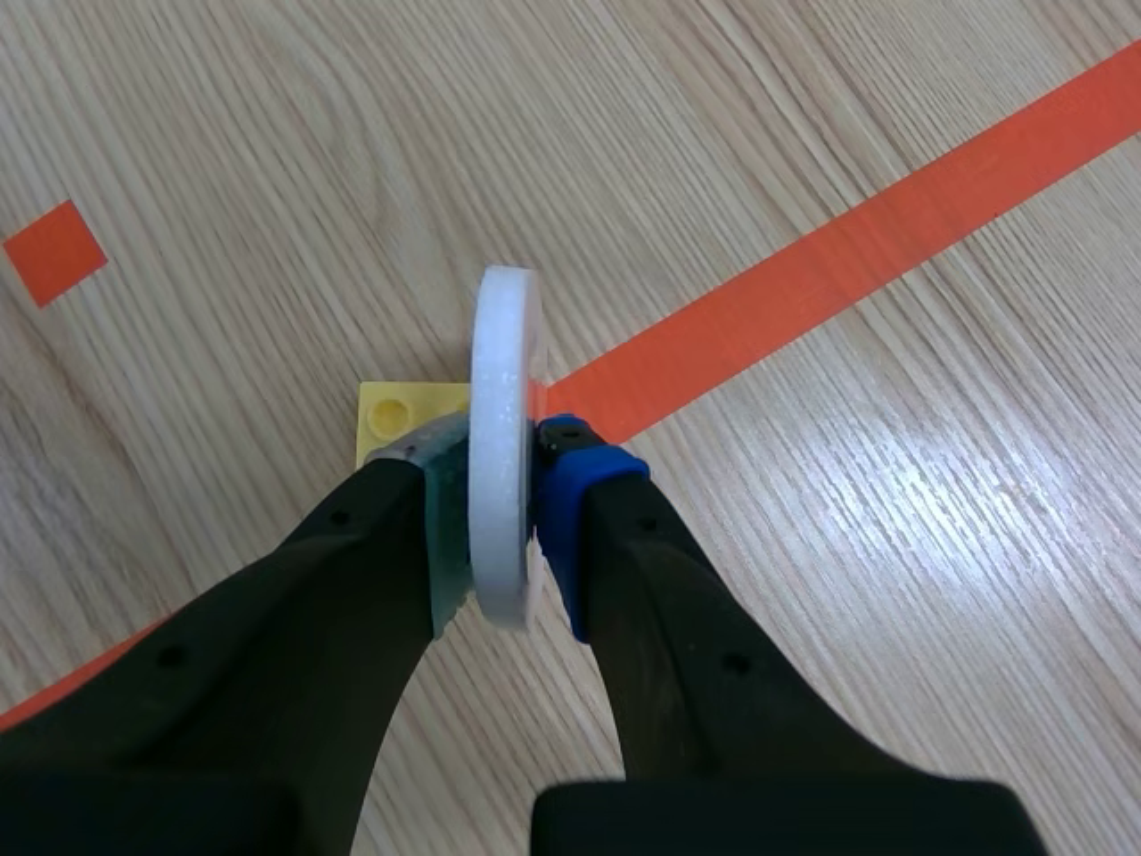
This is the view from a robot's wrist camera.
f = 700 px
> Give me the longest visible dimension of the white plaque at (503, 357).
~0.053 m
